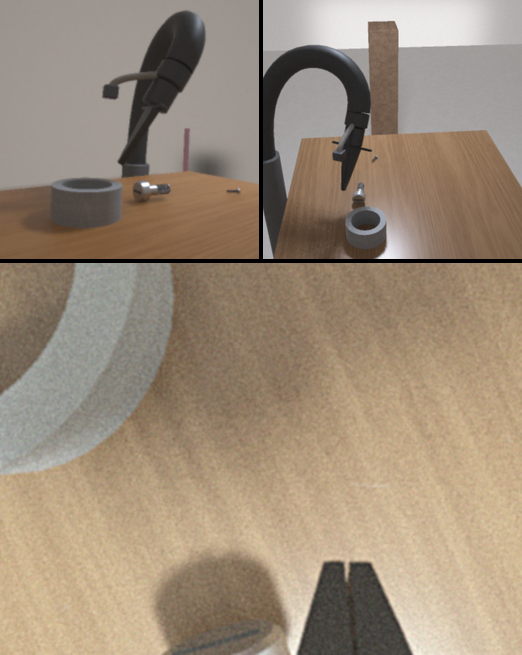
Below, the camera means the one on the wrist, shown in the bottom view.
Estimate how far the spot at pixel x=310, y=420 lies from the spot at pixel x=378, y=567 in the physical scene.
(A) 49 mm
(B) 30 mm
A
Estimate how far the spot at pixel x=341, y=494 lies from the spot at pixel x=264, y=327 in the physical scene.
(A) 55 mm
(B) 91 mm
A
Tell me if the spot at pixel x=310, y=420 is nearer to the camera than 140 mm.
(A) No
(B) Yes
A
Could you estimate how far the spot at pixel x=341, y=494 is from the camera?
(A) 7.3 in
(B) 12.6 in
A
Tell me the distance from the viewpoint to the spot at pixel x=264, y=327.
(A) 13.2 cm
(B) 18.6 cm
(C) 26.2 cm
B
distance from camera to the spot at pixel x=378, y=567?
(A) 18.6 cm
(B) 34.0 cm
A
